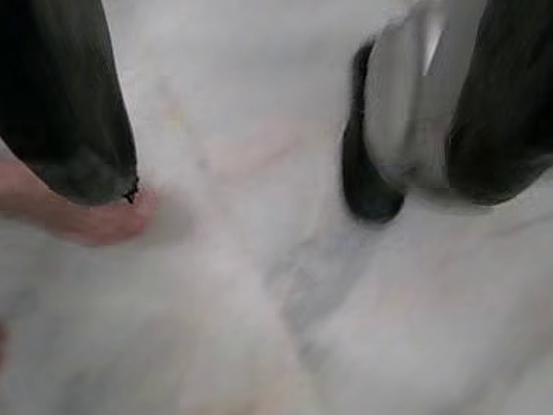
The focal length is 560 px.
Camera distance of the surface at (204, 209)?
Its depth is about 0.59 meters.

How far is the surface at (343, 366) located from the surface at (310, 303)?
About 0.07 meters apart.

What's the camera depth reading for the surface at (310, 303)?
The depth is 0.58 meters.

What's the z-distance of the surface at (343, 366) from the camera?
It's roughly 0.58 meters from the lens.

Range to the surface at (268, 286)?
Around 0.58 meters.

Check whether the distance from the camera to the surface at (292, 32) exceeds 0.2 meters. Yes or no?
Yes.

